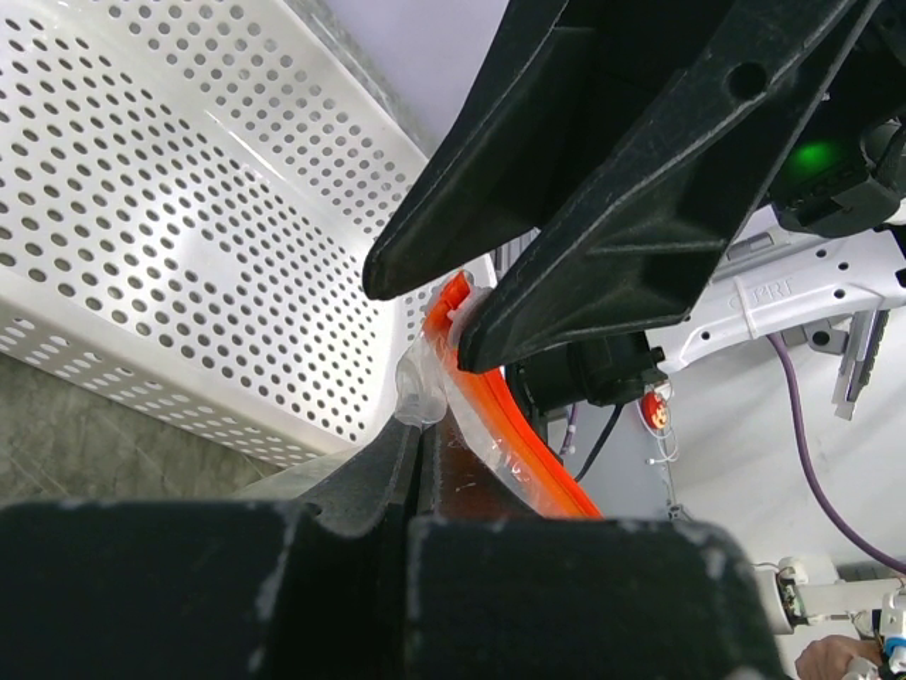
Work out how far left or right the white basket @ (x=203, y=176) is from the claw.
left: 14.5 centimetres
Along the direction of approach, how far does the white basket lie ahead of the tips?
around 20.3 centimetres
